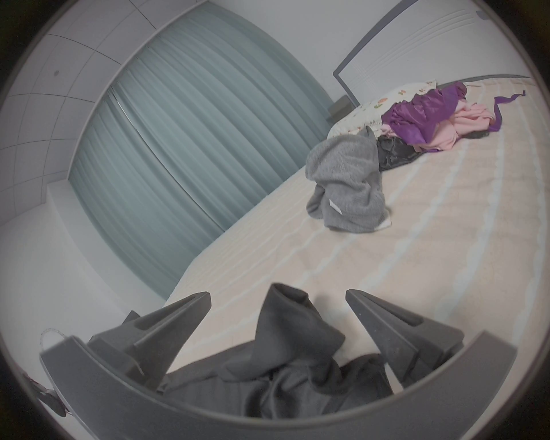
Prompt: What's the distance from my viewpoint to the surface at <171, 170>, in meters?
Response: Its depth is about 1.252 m.

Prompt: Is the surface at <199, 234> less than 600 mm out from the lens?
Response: no

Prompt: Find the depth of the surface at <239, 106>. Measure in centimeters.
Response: Looks like 112.2 cm.

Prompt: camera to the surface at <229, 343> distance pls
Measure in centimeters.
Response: Depth: 19.2 cm.

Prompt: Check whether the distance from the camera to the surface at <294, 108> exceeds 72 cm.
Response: yes

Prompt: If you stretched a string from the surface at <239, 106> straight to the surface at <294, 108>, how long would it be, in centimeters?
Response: Close to 50.8 cm.

